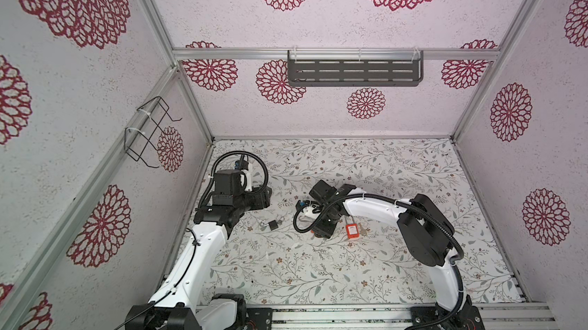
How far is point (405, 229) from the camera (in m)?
0.526
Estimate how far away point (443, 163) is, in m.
1.150
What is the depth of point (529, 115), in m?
0.852
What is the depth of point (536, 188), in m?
0.831
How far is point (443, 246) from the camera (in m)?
0.542
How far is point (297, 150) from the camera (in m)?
1.191
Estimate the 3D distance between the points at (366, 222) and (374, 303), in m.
0.271
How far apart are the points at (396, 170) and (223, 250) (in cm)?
74.7
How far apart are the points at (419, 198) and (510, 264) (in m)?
0.639
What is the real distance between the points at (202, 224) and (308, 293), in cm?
43.5
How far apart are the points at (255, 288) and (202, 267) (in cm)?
40.9
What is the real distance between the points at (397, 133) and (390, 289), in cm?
72.2
